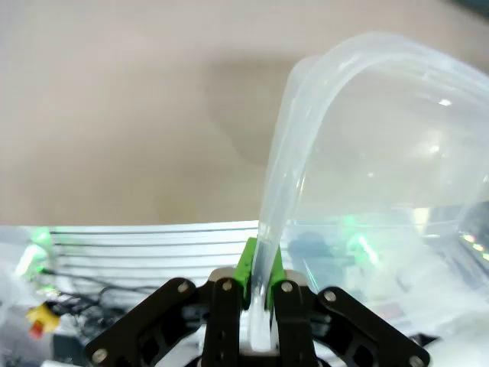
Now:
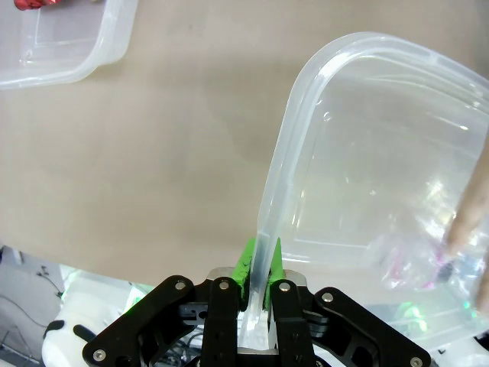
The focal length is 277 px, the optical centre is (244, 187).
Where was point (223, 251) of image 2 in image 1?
[24, 172]
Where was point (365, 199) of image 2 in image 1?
[130, 68]
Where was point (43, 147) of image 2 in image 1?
out of view
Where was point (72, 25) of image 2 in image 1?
out of view
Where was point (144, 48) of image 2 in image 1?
out of view
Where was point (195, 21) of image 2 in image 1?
out of view
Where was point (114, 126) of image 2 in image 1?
out of view
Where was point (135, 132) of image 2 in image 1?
out of view
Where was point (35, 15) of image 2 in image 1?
out of view
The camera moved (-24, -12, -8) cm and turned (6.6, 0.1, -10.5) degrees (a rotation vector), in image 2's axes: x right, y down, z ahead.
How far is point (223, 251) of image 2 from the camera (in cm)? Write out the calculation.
Same point in image 1: (24, 172)
Lens distortion: too large to triangulate
Estimated depth: about 35.0 cm
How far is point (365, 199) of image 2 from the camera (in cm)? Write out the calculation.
Same point in image 1: (130, 68)
Lens distortion: too large to triangulate
Estimated depth: about 32.5 cm
